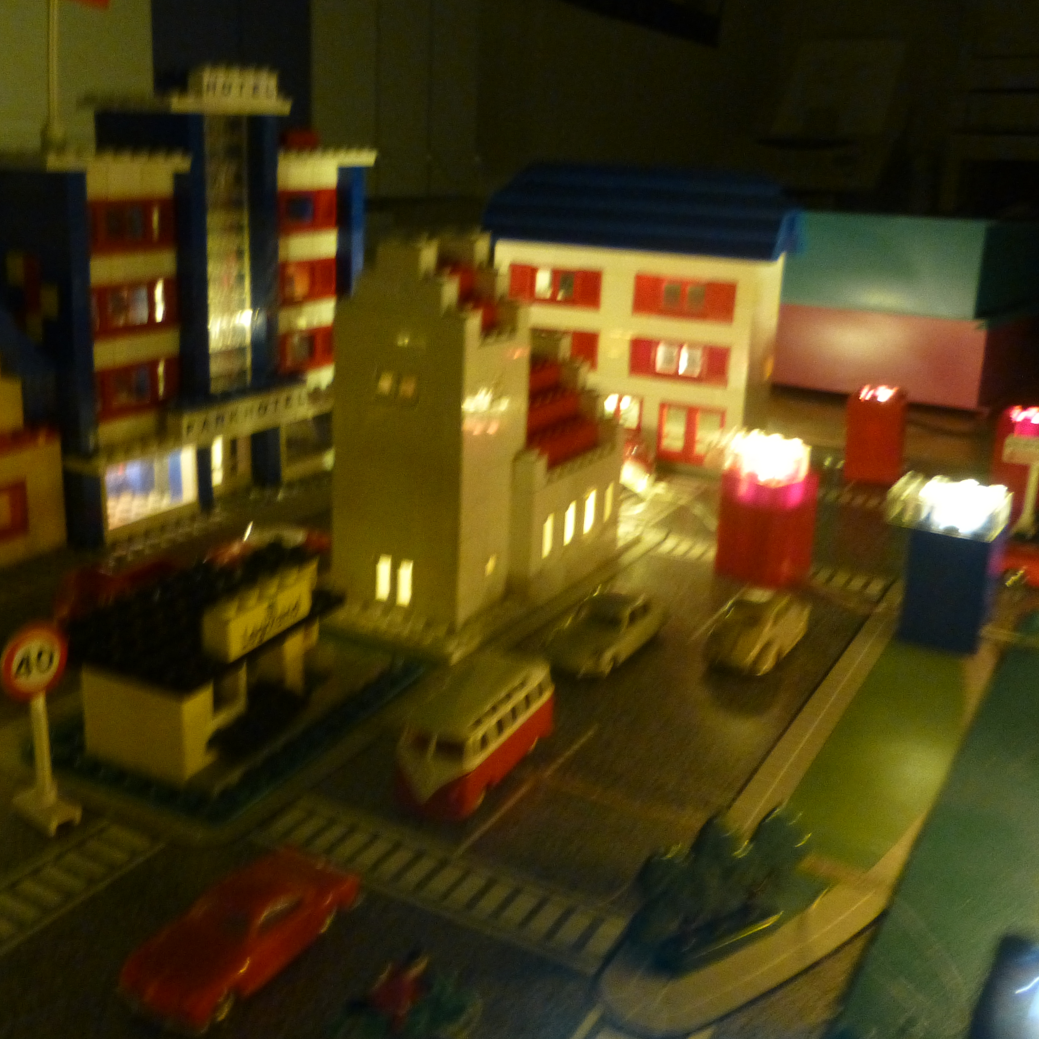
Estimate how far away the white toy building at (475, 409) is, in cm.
41.5
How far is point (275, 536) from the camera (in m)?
0.422
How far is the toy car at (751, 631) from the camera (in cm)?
37.5
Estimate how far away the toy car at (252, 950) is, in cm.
22.7
